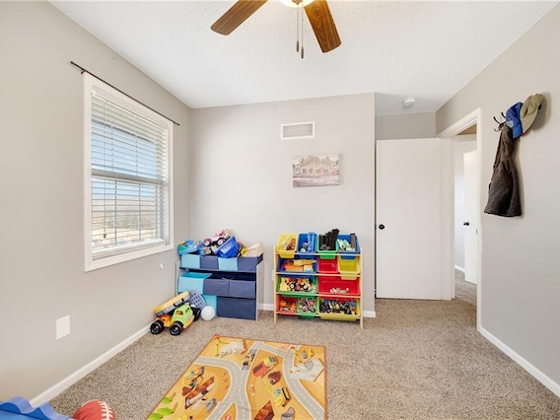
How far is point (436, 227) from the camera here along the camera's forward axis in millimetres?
2939

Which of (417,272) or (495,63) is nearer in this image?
(495,63)

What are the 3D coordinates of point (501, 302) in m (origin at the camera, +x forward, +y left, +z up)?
(1.95, -1.87, -0.78)

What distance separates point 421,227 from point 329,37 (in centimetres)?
256

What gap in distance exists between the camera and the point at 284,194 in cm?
274

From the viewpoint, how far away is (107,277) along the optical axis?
180 cm

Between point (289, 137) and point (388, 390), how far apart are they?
246 centimetres

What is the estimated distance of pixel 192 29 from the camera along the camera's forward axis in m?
1.63

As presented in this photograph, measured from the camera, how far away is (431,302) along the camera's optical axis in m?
2.90

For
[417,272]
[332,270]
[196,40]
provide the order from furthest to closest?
[417,272], [332,270], [196,40]

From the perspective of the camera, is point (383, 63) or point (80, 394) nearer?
point (80, 394)

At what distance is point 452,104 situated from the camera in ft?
8.95

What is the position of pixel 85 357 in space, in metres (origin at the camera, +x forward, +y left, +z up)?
(1.62, 1.40, -1.06)

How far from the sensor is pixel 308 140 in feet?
8.81

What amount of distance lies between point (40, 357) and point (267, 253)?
6.42ft

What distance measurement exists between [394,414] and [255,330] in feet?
4.19

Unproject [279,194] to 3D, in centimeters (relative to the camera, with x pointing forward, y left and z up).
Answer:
(275, 1, 19)

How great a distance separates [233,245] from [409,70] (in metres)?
2.48

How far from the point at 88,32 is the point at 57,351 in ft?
7.37

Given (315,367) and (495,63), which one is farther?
(495,63)

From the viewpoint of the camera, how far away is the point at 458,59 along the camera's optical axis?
2.01 metres

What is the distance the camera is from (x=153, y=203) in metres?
2.39

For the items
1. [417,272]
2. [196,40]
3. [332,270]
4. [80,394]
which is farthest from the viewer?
[417,272]
